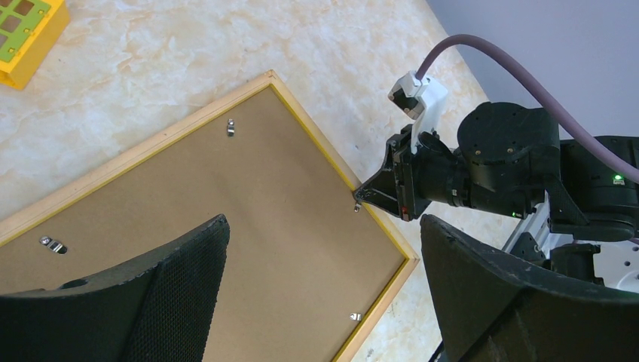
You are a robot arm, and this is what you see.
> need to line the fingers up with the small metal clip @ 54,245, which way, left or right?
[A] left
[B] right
A
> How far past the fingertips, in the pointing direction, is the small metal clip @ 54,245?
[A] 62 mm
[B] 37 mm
A
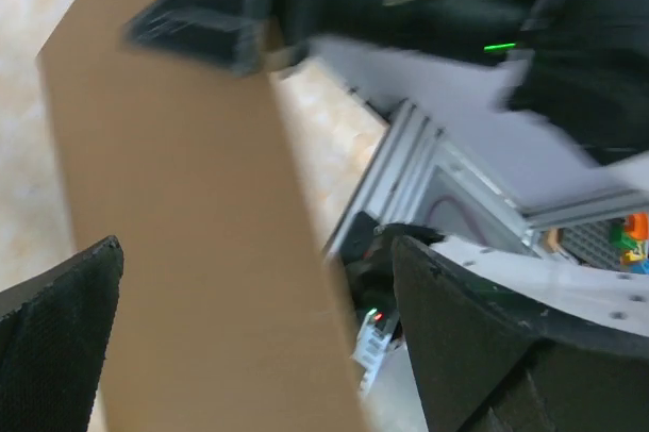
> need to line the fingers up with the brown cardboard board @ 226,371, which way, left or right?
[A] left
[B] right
A
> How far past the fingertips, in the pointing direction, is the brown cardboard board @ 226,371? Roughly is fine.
16 mm
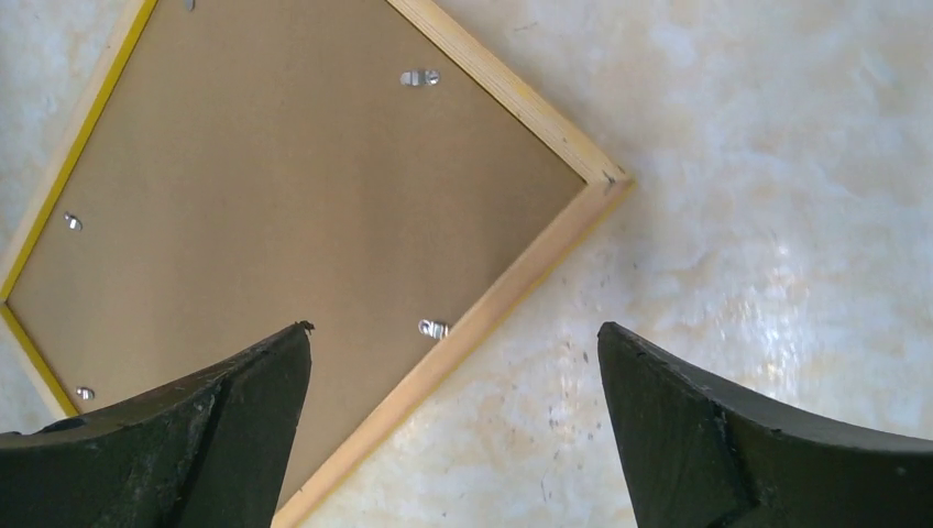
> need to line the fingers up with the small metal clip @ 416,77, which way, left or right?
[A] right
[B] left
B
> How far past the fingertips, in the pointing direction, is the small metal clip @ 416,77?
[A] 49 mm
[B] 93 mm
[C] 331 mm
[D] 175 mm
D
